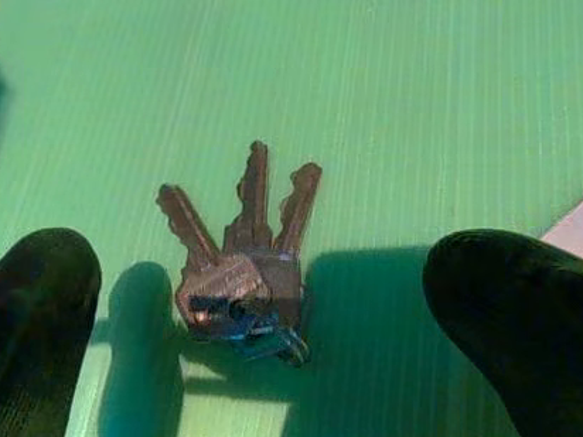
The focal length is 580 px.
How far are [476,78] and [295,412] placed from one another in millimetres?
91

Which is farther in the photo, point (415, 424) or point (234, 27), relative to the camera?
point (234, 27)

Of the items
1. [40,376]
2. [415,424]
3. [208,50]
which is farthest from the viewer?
[208,50]

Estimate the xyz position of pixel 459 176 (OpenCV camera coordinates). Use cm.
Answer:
(3.8, -1.0, 13.4)

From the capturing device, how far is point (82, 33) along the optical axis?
0.17 meters

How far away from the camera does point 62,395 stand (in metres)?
0.08

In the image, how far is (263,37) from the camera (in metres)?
0.16

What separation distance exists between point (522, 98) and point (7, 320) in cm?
12.4

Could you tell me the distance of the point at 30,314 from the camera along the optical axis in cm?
6.9

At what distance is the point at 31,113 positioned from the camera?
0.15 m

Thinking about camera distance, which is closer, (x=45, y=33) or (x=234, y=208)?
(x=234, y=208)

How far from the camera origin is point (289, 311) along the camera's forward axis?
0.12 meters

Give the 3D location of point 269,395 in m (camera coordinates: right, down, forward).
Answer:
(-0.005, 0.036, 0.116)

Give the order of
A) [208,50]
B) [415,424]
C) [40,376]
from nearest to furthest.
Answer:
1. [40,376]
2. [415,424]
3. [208,50]

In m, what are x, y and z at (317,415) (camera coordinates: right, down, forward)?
(0.005, 0.039, 0.114)

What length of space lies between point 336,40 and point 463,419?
9.8cm

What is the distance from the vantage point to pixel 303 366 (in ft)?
0.39

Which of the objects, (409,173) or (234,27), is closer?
(409,173)

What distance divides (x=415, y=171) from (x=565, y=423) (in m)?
0.07

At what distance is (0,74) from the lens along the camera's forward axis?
0.16 metres

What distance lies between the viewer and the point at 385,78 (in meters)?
0.15

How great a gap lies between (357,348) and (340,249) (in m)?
0.02
